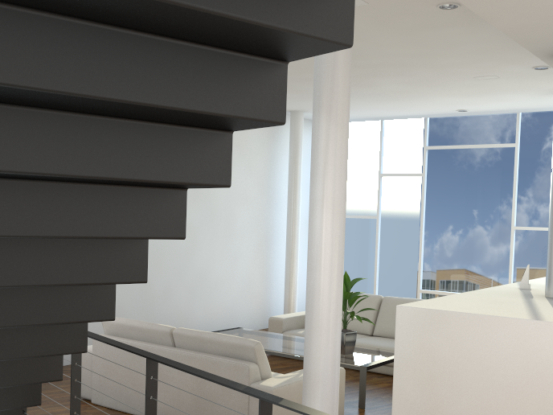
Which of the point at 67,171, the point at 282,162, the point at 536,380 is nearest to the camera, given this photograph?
the point at 67,171

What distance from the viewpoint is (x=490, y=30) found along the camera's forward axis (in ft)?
14.4

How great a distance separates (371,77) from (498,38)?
1.48m

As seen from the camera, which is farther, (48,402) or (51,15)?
(48,402)

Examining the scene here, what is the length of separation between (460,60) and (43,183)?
152 inches

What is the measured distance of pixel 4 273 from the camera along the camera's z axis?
2191mm

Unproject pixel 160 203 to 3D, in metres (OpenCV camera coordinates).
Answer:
(-0.37, -0.01, 2.26)

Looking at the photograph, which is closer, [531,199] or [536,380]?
[536,380]

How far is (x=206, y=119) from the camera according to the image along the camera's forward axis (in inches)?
74.0

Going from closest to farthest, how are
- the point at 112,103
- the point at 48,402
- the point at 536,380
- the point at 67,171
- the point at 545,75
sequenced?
1. the point at 112,103
2. the point at 67,171
3. the point at 536,380
4. the point at 48,402
5. the point at 545,75

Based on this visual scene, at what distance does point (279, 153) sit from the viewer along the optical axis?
8032 mm

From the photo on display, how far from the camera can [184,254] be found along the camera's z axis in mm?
6768

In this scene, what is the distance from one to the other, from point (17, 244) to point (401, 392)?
196 centimetres

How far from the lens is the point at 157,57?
1.69 meters

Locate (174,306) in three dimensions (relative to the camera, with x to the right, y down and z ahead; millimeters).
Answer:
(-966, 928, 6656)

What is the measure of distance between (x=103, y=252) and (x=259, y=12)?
45.2 inches

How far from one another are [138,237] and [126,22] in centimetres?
80

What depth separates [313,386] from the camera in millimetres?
2803

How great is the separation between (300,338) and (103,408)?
5.90 ft

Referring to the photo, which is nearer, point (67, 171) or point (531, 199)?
point (67, 171)

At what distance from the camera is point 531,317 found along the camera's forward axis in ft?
10.2

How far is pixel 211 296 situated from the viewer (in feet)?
23.3

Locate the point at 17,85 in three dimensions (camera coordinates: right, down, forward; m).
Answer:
(-0.54, -0.25, 1.49)
